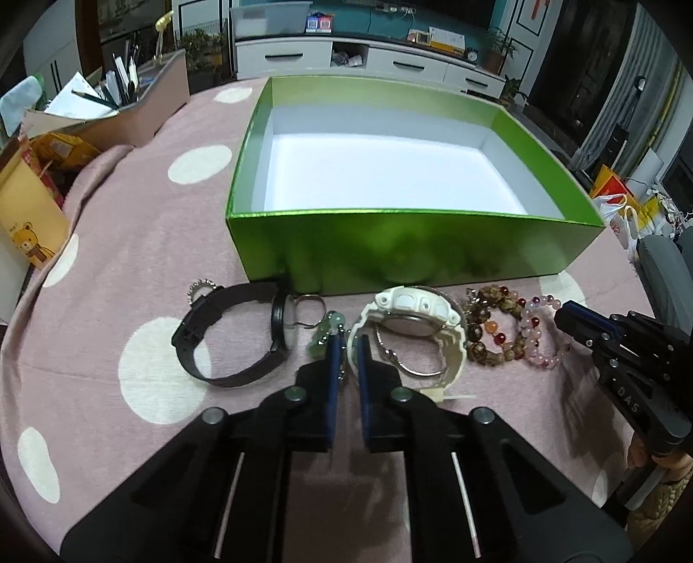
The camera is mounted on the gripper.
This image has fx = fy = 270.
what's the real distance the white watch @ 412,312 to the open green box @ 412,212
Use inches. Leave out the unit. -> 2
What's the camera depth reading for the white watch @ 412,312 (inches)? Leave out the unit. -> 5
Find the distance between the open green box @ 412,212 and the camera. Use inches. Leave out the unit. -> 4
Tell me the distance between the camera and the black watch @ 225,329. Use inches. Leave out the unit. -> 6
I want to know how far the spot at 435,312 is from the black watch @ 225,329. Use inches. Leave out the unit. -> 5
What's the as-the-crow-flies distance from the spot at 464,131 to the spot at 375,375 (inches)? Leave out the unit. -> 12
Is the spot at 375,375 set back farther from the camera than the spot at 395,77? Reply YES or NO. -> NO
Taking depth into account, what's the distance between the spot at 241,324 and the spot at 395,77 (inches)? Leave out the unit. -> 76
